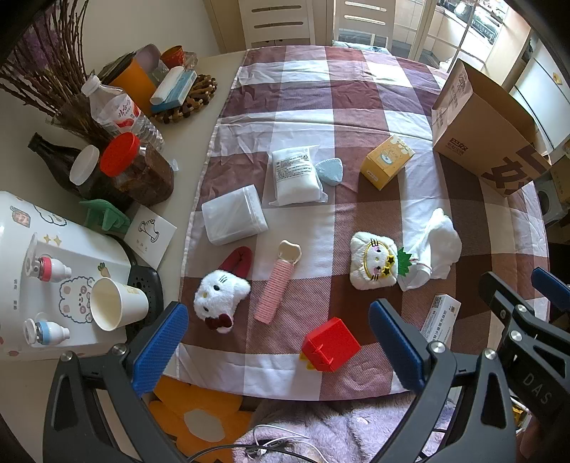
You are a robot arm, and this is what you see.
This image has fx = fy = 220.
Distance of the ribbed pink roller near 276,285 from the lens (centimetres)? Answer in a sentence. Seen from the camera, the ribbed pink roller near 276,285 lies at a depth of 28.0 cm.
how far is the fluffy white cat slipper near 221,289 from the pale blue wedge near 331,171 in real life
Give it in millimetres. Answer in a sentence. Going straight from the pale blue wedge near 331,171 to the fluffy white cat slipper near 221,289 covers 217 mm.
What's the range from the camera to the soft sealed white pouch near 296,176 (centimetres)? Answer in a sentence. The camera is separated from the soft sealed white pouch near 296,176 by 29.0 cm.
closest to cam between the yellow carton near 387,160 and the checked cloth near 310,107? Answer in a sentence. When the yellow carton near 387,160 and the checked cloth near 310,107 are compared by distance to the camera, the closer is the yellow carton.
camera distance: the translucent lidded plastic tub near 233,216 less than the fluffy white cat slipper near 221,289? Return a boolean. false
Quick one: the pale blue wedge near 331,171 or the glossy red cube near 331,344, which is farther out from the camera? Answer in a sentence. Checking the glossy red cube near 331,344 against the pale blue wedge near 331,171, the farther from the camera turns out to be the pale blue wedge.
